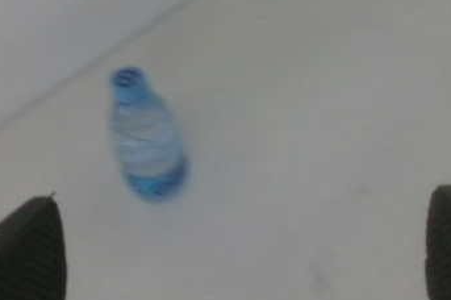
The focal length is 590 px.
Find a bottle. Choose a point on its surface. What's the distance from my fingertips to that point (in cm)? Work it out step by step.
Where the fingertips would meet: at (250, 229), depth: about 11.9 cm
Bottle: at (143, 126), depth: about 50.7 cm
Forward = object depth - fingertip depth = 50.7 - 11.9 = 38.8 cm
Right of the fingertips: about -7.8 cm
Down from the fingertips: about 0.6 cm
Total distance = sqrt(forward^2 + right^2 + down^2) = sqrt(38.8^2 + (-7.8)^2 + 0.6^2) = 39.6 cm
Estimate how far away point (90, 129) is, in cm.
67.6
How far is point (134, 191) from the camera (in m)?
0.617
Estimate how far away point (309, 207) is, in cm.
59.3
